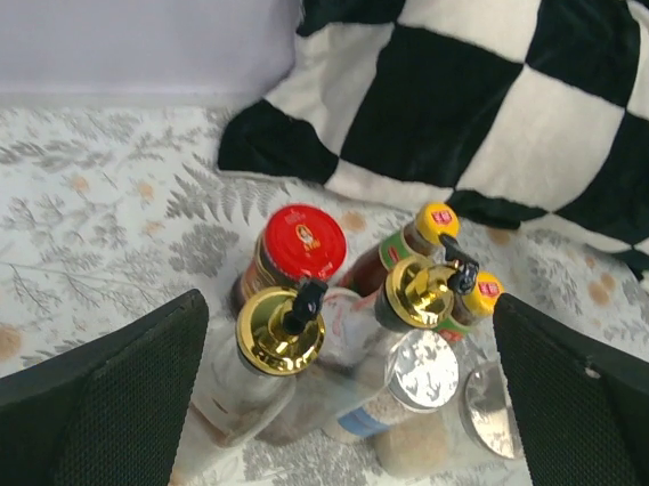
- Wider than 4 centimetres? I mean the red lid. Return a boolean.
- true
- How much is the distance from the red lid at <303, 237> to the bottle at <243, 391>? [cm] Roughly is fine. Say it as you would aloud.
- seventeen centimetres
